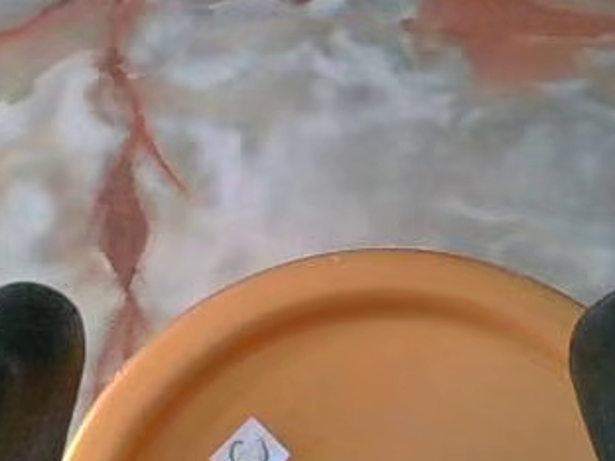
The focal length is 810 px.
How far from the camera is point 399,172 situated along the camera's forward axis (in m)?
0.199

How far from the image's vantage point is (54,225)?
0.190 meters

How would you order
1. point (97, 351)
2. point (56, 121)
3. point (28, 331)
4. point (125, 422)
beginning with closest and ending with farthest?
1. point (28, 331)
2. point (125, 422)
3. point (97, 351)
4. point (56, 121)

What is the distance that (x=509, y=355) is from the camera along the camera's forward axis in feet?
0.417

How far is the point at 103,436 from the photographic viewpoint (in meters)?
0.120

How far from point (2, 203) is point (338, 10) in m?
0.103

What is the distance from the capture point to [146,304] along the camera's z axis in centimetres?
18.2

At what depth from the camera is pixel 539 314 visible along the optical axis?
4.94 inches

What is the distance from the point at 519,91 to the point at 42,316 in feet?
0.510

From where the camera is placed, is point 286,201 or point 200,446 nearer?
point 200,446

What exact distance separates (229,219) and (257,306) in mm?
66

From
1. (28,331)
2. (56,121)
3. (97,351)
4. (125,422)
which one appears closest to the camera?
(28,331)

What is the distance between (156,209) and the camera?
7.57 inches

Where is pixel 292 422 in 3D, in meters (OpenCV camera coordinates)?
(-0.002, 0.031, 0.125)

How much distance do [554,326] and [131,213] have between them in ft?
0.354

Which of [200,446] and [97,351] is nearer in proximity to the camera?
[200,446]

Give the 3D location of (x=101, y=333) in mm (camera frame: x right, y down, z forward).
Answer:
(-48, 24, 179)

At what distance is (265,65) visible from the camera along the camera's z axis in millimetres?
211

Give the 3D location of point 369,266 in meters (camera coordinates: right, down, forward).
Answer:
(0.010, 0.006, 0.132)

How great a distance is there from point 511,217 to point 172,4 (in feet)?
0.353

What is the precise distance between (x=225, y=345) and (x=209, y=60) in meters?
0.107

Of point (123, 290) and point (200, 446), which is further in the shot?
point (123, 290)

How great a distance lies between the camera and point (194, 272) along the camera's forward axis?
0.186m
